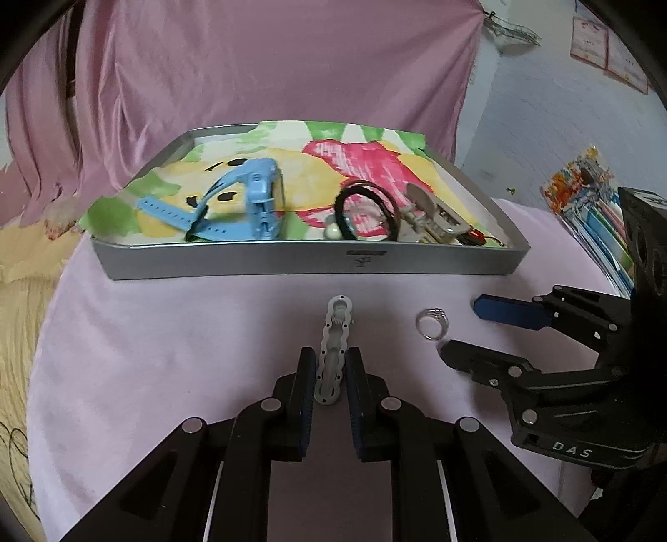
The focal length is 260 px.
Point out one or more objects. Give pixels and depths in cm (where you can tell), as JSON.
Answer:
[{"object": "pale grey hair clip", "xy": [336, 333], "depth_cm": 13.5}, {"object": "silver ring", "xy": [432, 324]}, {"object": "grey tray", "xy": [308, 260], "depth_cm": 14.7}, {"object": "blue watch", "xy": [250, 204], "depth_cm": 13.1}, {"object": "metal clip", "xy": [432, 217], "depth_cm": 17.0}]

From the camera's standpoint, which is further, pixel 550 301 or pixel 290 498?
pixel 550 301

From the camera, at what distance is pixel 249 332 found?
0.428ft

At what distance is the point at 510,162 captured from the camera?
896 mm

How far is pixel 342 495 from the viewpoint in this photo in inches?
3.36

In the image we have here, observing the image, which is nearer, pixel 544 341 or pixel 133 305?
pixel 133 305

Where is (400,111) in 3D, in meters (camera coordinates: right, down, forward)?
(0.275, -0.698, 0.797)

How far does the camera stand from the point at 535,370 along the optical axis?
0.294 feet

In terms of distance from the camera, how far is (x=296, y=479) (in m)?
0.088

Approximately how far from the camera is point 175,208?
0.522 ft

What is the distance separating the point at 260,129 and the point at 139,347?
295 millimetres

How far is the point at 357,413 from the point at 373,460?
1.7cm

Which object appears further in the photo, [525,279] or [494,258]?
[525,279]

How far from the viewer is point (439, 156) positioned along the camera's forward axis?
0.299 m

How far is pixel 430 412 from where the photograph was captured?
4.54 inches

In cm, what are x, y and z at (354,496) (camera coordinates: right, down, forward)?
(1.1, 9.1, 8.6)

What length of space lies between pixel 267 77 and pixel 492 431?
976 millimetres

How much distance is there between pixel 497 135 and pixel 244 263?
1.403 metres
